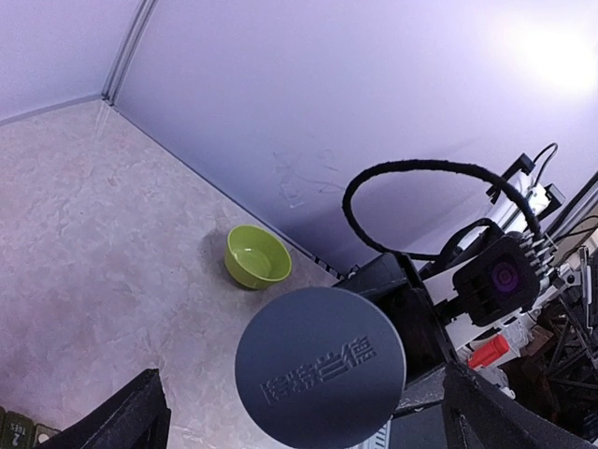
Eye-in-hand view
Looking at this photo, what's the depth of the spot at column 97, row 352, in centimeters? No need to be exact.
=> 30 cm
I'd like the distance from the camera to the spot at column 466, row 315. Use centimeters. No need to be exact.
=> 18 cm
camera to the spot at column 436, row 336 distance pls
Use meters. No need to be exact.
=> 0.17 m
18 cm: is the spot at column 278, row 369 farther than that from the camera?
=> no
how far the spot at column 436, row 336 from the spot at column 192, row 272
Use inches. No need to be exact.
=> 15 in
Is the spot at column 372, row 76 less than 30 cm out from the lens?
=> no
